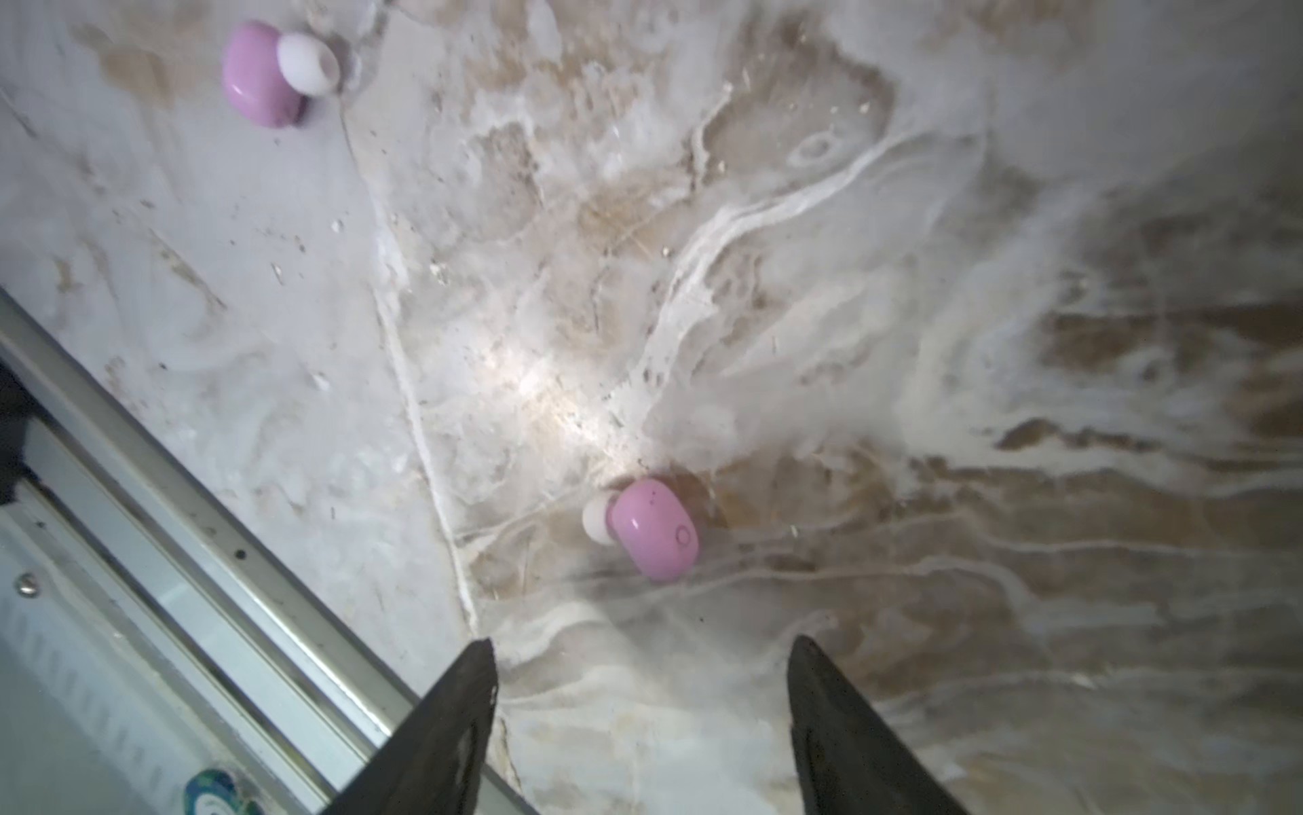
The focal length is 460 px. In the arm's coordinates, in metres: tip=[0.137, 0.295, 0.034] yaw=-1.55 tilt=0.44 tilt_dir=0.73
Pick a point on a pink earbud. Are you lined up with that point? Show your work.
Pink earbud: at (640, 516)
Spot straight below the gripper: (669, 609)
Gap right in the image ~ -0.003 m
Gap up in the image ~ 0.026 m
Image right, in the arm's axes = (cos(yaw), sin(yaw)) = (cos(-1.55), sin(-1.55)) = (0.021, -1.000)
Image up, in the arm's axes = (-sin(yaw), cos(yaw)) = (1.000, 0.021)
Move = gap right * image right + gap up * image up = -0.003 * (0.021, -1.000) + 0.026 * (1.000, 0.021) = (0.026, 0.004) m
Target = tip + move = (0.137, 0.295) + (0.026, 0.004) = (0.163, 0.299) m
Distance to move = sqrt(0.026**2 + 0.004**2) = 0.026 m
Lined up (within 0.02 m)? 0.026 >= 0.02, so no
